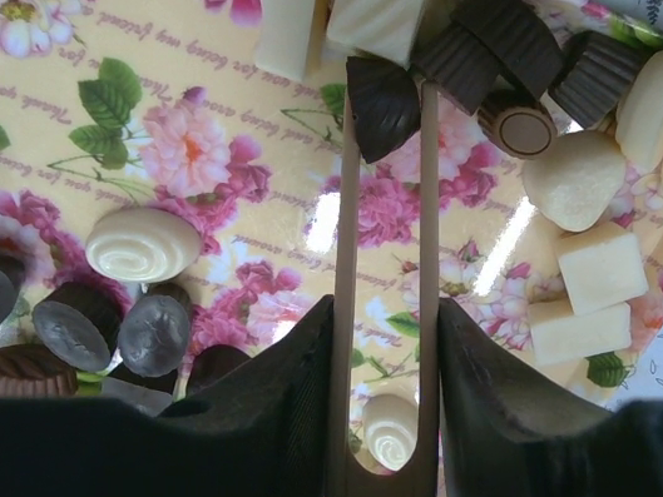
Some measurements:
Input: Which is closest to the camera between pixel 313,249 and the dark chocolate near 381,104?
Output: The nearer one is the dark chocolate near 381,104.
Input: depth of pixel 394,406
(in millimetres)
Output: That's 231 mm.
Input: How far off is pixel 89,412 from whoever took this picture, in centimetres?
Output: Close to 3.6 cm.
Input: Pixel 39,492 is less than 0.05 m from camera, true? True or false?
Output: true
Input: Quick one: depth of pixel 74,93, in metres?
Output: Depth: 0.181 m.
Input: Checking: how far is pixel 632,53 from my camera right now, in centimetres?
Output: 14.5 cm, roughly.
